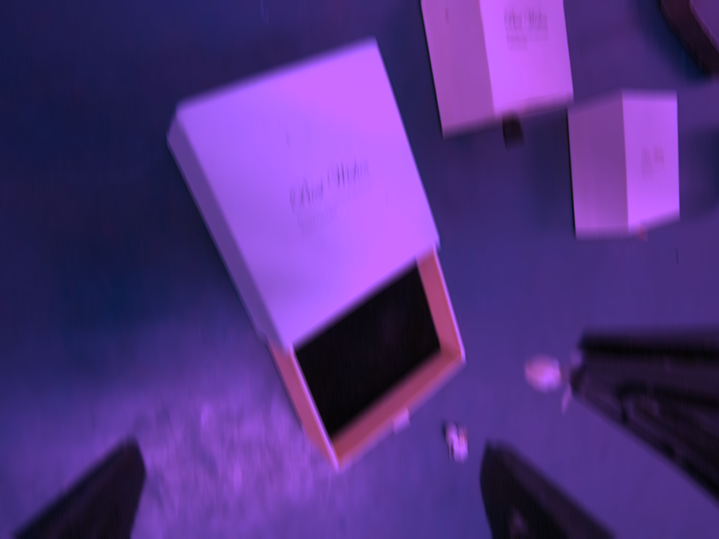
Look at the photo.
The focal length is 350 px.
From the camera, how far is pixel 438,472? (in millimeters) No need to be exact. 230 millimetres
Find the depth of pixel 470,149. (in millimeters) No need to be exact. 237 millimetres
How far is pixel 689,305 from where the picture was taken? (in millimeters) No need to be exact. 450 millimetres
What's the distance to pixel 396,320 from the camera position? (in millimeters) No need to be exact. 194 millimetres
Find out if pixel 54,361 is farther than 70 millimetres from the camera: yes
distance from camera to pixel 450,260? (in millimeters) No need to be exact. 230 millimetres
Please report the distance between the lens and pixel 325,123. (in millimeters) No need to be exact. 135 millimetres
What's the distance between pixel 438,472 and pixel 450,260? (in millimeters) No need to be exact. 126 millimetres
